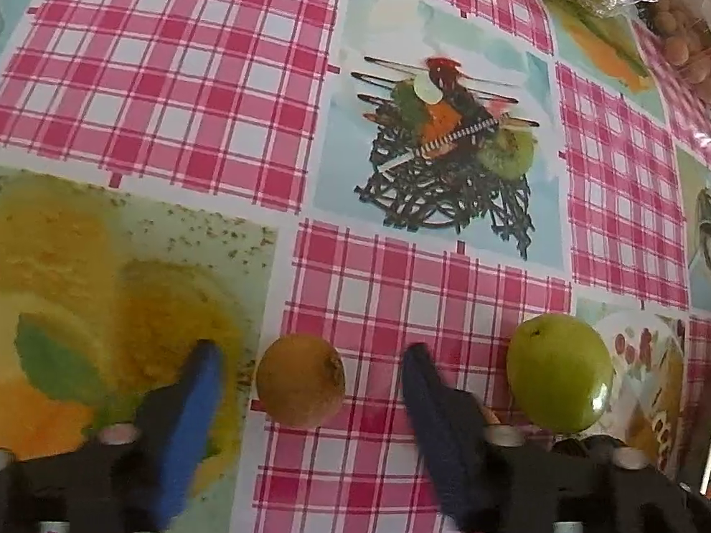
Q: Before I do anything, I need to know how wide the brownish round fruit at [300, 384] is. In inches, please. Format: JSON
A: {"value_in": 0.9}
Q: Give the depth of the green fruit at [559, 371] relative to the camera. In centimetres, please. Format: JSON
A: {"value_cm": 12.2}
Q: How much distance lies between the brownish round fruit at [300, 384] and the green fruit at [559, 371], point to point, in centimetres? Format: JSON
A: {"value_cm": 8.5}
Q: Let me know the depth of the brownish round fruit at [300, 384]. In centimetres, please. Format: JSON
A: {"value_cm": 11.2}
